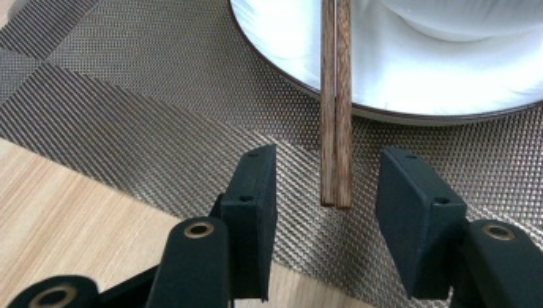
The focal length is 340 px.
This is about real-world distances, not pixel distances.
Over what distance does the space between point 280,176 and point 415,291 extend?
0.267 ft

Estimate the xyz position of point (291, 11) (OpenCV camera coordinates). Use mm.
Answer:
(11, -75, 184)

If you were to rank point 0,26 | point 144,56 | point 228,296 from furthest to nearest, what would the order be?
point 0,26 > point 144,56 > point 228,296

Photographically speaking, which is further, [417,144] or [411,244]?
[417,144]

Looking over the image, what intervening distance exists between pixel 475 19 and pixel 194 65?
135mm

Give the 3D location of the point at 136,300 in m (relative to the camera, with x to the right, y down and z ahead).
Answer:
(-0.026, 0.028, 0.067)

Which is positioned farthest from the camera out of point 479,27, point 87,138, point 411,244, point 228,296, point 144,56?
point 144,56

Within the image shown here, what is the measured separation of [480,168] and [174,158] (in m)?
0.134

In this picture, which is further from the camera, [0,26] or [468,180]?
[0,26]

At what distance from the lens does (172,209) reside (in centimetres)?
15.1

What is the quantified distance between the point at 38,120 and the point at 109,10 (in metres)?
0.085

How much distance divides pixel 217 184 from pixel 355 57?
3.44 inches

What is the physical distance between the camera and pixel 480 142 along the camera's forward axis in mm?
138

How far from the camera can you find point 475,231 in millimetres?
67

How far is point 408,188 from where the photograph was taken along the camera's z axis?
0.080 m

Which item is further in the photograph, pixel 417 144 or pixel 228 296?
pixel 417 144

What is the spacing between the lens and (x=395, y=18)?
0.168 metres

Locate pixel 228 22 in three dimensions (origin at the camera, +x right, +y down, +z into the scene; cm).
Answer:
(-2.5, -7.5, 20.2)

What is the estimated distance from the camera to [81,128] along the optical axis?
0.183m

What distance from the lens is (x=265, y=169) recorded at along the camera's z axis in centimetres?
9.0

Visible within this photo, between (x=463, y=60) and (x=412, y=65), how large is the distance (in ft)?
0.073

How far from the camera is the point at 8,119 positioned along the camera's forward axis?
0.648 feet

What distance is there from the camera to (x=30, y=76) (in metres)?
0.212
